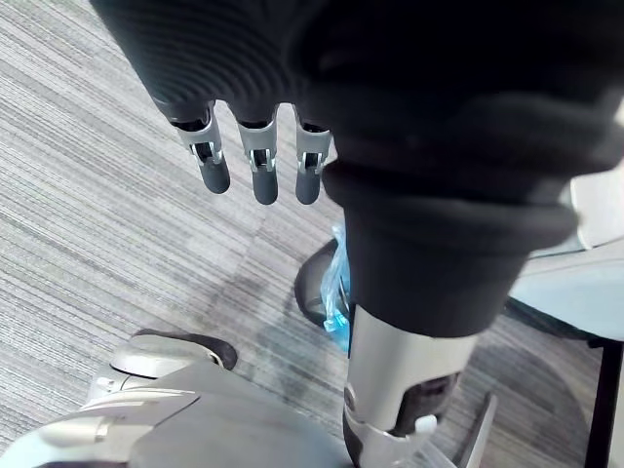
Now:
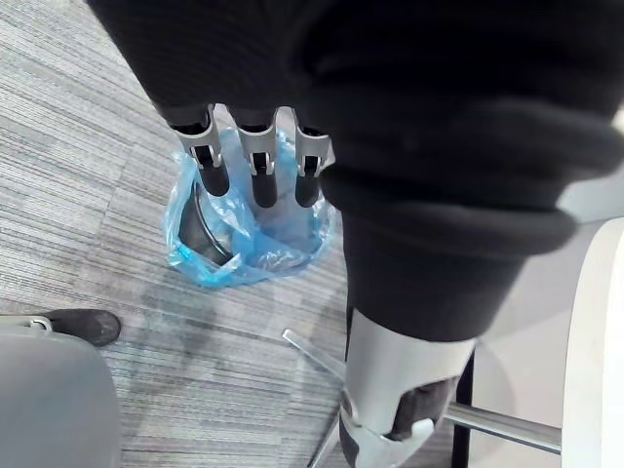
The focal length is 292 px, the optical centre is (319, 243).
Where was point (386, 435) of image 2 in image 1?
on the gripper
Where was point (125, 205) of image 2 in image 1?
[259, 252]
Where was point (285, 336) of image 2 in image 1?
hidden
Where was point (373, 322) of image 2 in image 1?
on the gripper
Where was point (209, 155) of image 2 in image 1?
on the gripper
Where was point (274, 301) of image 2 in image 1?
hidden
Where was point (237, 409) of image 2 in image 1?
out of view
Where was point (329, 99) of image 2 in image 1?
on the gripper
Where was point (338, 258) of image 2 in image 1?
hidden
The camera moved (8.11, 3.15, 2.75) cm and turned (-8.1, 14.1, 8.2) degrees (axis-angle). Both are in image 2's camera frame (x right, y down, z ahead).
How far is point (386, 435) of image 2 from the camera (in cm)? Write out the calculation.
In image 1: it moves with the camera, so can't triangulate
Depth by eye ≈ 9.1 cm
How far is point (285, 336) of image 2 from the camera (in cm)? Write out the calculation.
In image 1: hidden, so can't triangulate
Depth by eye ≈ 68.1 cm
